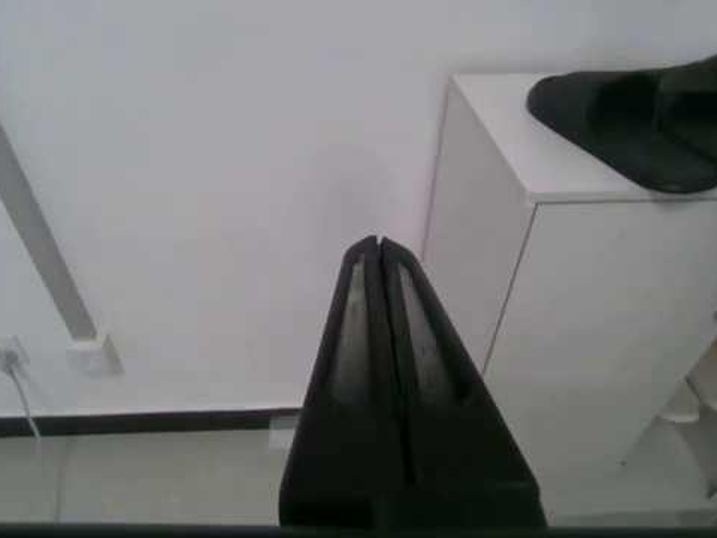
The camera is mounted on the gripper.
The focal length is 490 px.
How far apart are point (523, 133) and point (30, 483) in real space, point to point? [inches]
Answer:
My estimate is 35.2 inches.
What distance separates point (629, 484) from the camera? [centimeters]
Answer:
73.3 centimeters.
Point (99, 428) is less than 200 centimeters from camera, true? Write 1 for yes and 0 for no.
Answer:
1
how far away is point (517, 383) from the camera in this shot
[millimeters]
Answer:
I'd estimate 455 millimeters.
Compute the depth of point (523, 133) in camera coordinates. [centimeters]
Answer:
Roughly 38.5 centimeters.
